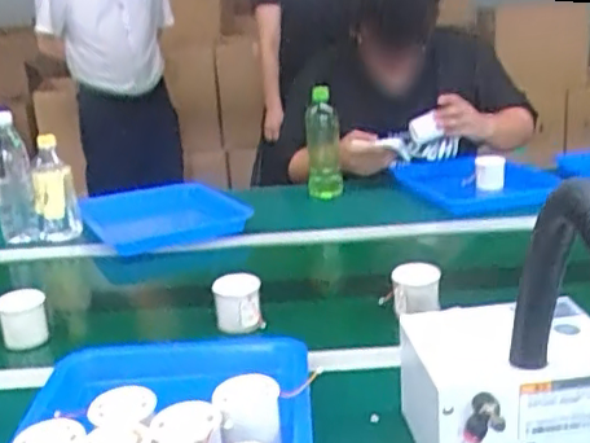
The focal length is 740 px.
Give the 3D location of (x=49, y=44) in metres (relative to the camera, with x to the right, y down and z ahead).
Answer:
(-0.847, -0.610, 2.548)

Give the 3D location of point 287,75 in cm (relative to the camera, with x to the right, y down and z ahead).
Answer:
(-2.5, -51.4, 260.7)

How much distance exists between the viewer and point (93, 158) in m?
2.69

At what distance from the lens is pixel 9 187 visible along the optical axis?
1.31m

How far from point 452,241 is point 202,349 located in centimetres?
58.6

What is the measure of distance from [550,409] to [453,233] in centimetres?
68.6

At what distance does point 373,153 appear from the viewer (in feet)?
4.92

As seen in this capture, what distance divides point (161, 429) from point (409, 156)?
127.3cm

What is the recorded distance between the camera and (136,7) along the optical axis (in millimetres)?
2587

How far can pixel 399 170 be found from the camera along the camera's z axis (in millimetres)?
1480

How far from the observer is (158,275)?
1.22m

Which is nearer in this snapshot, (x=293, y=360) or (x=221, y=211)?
(x=293, y=360)

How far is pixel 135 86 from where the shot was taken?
268.4 cm

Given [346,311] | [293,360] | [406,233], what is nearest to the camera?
[293,360]

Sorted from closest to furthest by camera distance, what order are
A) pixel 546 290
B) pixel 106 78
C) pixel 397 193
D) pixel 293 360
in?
pixel 546 290 < pixel 293 360 < pixel 397 193 < pixel 106 78

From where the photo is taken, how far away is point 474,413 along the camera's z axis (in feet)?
1.80

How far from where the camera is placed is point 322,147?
1.59 metres

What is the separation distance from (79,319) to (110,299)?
0.417 ft

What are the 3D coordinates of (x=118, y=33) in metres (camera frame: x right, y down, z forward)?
(-0.630, -0.672, 2.631)

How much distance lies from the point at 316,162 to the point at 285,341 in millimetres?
738

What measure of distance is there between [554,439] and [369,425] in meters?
0.18

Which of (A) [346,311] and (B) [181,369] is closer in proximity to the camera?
(B) [181,369]

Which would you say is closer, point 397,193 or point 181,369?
point 181,369
